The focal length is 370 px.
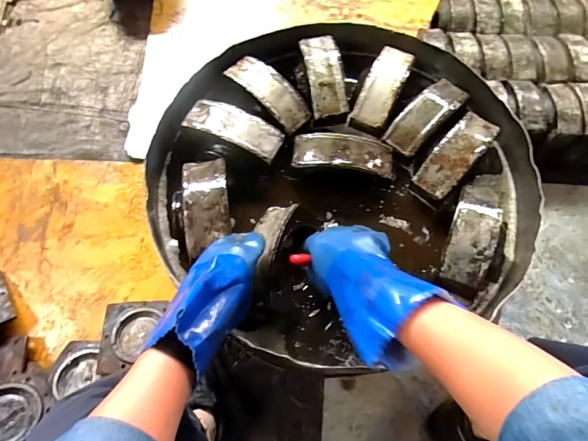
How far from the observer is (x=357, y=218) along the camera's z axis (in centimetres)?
59.4

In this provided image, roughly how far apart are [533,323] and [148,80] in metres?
1.25

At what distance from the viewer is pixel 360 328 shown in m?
0.36

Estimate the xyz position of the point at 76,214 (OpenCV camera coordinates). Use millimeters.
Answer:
(-586, -17, 1010)

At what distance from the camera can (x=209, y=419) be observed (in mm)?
676

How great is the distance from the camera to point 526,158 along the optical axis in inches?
22.85

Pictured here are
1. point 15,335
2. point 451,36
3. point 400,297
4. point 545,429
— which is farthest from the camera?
point 451,36

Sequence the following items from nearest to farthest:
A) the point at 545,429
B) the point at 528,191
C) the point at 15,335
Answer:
the point at 545,429 < the point at 528,191 < the point at 15,335

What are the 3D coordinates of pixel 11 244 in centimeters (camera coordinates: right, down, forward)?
(-76.0, 6.5, 100.7)

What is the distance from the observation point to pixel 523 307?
33.71 inches

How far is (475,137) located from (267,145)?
31.9 centimetres

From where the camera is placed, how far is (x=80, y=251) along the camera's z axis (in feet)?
3.16

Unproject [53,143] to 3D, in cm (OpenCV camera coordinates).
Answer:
(-72.0, -23.1, 112.0)

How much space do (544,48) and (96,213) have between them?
1253 millimetres

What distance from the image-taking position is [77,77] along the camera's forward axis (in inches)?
47.72

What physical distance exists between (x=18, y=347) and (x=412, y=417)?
0.89 m

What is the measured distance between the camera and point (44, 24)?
1.32 metres

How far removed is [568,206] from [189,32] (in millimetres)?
1246

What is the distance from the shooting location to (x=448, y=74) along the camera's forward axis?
2.175 feet

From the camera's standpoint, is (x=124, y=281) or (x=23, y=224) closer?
(x=124, y=281)

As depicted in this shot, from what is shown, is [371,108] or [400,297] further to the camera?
[371,108]

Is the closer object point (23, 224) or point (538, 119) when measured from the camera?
point (538, 119)

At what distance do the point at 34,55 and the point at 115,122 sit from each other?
0.46 m
